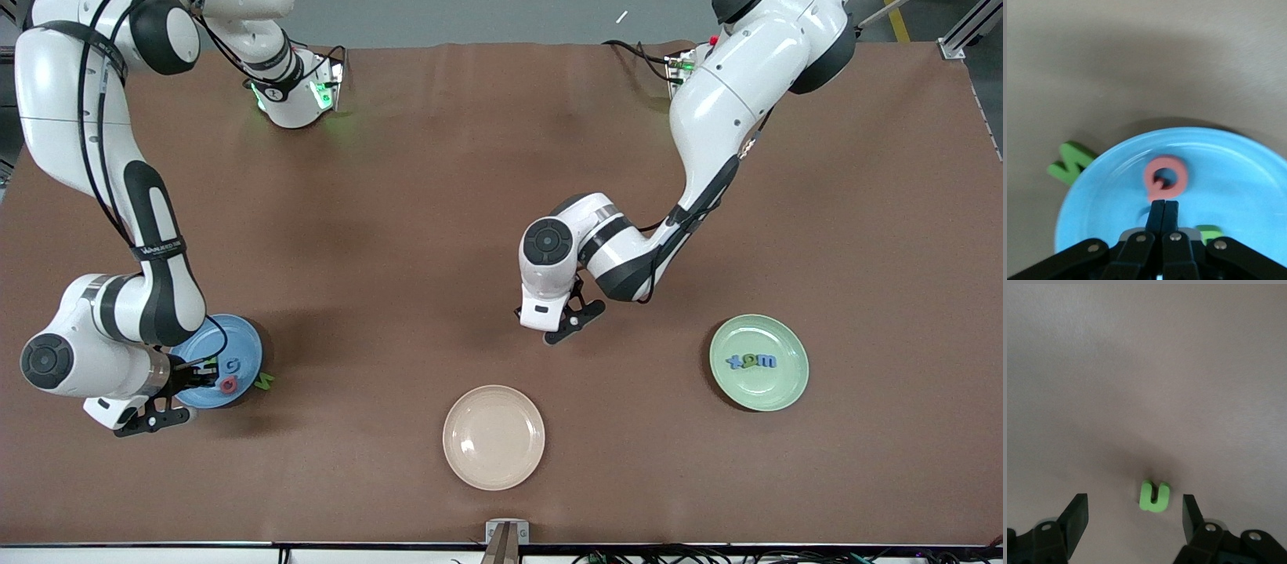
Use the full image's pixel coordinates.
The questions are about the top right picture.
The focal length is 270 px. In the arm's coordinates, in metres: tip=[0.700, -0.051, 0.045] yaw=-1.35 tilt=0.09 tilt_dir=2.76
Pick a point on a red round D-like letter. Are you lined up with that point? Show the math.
Red round D-like letter: at (1164, 176)
Spot straight below the gripper: (1170, 186)
Error right in the picture ≈ -0.005 m
Error up in the picture ≈ 0.007 m
Picture right, in the arm's axes = (cos(yaw), sin(yaw)) = (cos(-1.35), sin(-1.35)) = (0.219, -0.976)
Picture up, in the arm's axes = (-sin(yaw), cos(yaw)) = (0.976, 0.219)
Move = error right · picture right + error up · picture up = -0.005 · (0.219, -0.976) + 0.007 · (0.976, 0.219) = (0.006, 0.006) m
Target = tip + move = (0.700, -0.051) + (0.006, 0.006) = (0.706, -0.045) m
Distance to move = √(0.006² + 0.006²) = 0.008 m
Lined up (within 0.02 m)? 0.008 < 0.02, so yes
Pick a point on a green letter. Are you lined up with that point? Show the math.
Green letter: at (1209, 232)
Spot straight below the gripper: (1170, 186)
Error right in the picture ≈ 0.030 m
Error up in the picture ≈ -0.037 m
Picture right, in the arm's axes = (cos(yaw), sin(yaw)) = (cos(-1.35), sin(-1.35)) = (0.219, -0.976)
Picture up, in the arm's axes = (-sin(yaw), cos(yaw)) = (0.976, 0.219)
Move = error right · picture right + error up · picture up = 0.030 · (0.219, -0.976) + (-0.037) · (0.976, 0.219) = (-0.030, -0.037) m
Target = tip + move = (0.700, -0.051) + (-0.030, -0.037) = (0.670, -0.088) m
Distance to move = √((-0.030)² + (-0.037)²) = 0.048 m
Lined up (within 0.02 m)? 0.048 ≥ 0.02, so no
